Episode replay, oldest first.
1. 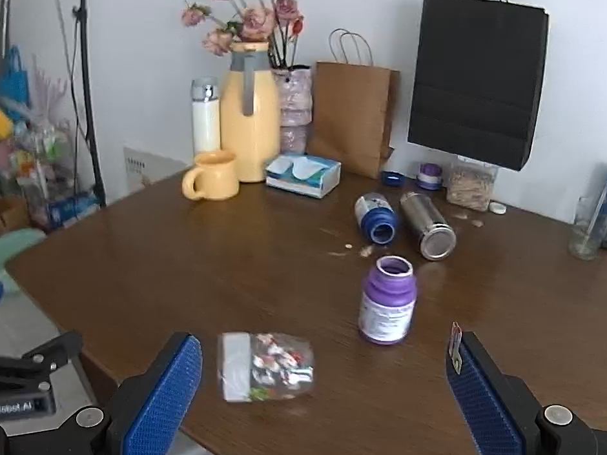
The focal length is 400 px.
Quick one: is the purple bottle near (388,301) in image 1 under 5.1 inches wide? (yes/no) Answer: Yes
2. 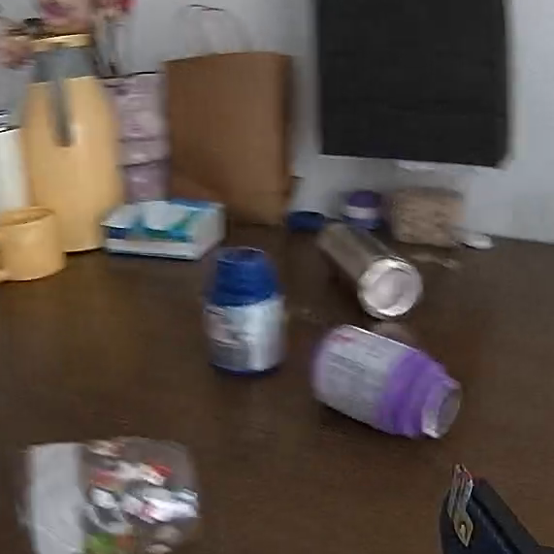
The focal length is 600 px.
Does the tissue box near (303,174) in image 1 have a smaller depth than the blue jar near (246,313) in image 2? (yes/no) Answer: No
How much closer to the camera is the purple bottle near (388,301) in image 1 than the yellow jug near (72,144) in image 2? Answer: 13.2 inches
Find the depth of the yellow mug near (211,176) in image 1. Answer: About 30.2 inches
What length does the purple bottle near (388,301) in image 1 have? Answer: About 4.4 inches
